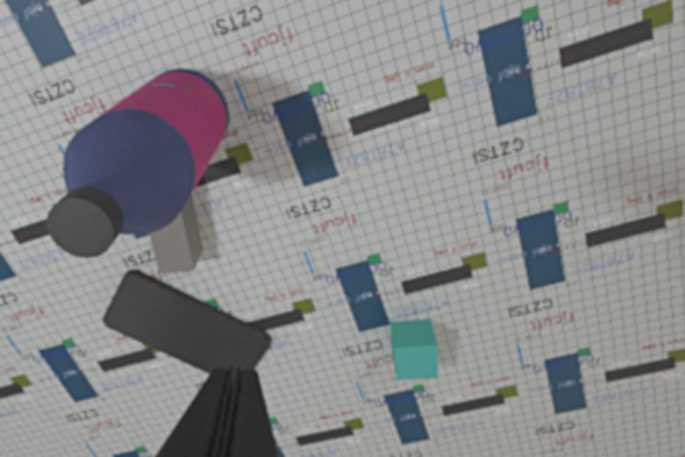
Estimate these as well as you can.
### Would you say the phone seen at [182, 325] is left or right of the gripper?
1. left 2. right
1

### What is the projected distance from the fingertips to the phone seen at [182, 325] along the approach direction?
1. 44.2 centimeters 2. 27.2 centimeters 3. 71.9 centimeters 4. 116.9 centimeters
2

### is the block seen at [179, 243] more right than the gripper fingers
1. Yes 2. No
2

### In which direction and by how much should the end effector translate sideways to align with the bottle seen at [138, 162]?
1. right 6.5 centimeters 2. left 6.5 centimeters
2

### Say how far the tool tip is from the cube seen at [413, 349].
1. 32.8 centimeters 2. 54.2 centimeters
1

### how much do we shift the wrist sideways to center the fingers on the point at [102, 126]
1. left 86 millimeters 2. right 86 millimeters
1

